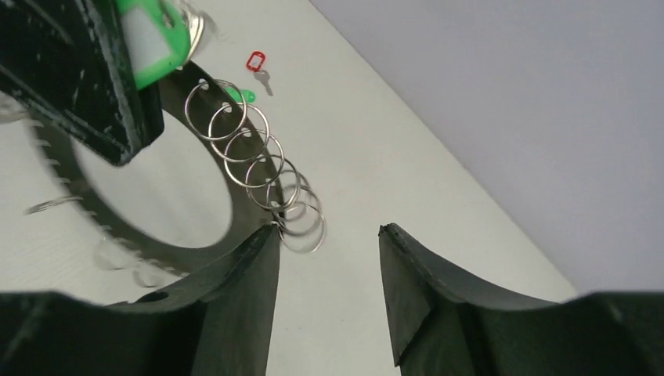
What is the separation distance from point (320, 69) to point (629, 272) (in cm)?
59.8

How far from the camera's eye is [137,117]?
0.349ft

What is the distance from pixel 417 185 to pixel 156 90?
19.94 inches

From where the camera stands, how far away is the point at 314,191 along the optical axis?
1.609ft

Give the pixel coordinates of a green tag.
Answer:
(241, 95)

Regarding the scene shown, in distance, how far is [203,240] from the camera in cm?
40.2

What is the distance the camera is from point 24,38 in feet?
0.298

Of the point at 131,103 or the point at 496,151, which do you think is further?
the point at 496,151

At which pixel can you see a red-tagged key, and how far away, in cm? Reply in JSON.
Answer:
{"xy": [257, 61], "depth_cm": 55.4}

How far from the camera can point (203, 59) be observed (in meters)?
0.518

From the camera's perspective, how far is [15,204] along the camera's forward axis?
34.5 centimetres

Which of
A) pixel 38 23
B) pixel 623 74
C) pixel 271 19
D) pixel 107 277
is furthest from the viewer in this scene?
pixel 271 19

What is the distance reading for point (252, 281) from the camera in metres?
0.096

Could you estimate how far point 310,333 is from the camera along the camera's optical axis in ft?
1.322

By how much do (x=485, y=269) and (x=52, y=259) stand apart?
577mm

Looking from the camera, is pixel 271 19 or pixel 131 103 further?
pixel 271 19

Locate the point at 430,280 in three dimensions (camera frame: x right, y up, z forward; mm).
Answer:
(24, -22, 84)

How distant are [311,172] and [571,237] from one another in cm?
44.4

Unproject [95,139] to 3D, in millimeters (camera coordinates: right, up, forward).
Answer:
(-76, 17, 107)
